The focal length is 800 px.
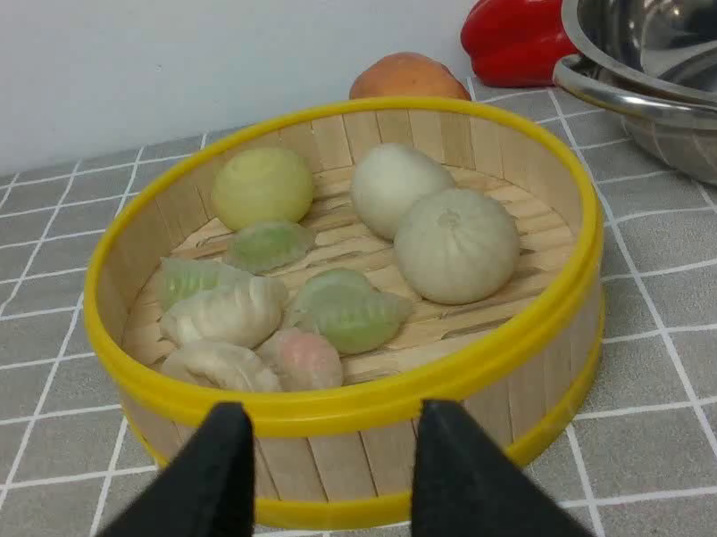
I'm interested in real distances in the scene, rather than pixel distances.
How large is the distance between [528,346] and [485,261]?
0.054 metres

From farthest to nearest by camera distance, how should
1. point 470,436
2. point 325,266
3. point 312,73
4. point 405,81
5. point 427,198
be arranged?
1. point 312,73
2. point 405,81
3. point 325,266
4. point 427,198
5. point 470,436

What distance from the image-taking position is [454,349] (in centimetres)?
31.2

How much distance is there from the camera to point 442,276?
314mm

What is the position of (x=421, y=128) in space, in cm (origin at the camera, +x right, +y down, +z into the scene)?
(3.2, -7.2, 41.2)

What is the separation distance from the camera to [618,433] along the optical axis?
0.306m

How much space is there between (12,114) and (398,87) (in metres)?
0.289

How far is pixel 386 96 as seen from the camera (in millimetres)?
418

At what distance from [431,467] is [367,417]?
0.148 m

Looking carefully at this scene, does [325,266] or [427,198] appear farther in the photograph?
[325,266]

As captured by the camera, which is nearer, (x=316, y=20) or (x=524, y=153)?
(x=524, y=153)

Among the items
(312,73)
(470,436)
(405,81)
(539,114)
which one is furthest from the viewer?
(312,73)

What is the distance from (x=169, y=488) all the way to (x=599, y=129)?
1.425 feet

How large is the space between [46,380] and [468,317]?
0.208 metres

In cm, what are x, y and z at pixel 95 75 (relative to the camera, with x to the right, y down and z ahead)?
(-18.1, -13.3, 54.6)

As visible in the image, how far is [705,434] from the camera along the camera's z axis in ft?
0.986

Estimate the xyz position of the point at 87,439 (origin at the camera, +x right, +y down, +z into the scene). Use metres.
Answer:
(-0.119, 0.075, 0.349)

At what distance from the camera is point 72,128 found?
56.9 cm

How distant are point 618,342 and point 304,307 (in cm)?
13.2

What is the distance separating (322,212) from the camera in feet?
1.327

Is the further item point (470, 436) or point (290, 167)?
point (290, 167)

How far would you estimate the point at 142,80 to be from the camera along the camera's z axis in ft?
1.809

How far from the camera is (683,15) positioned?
507mm
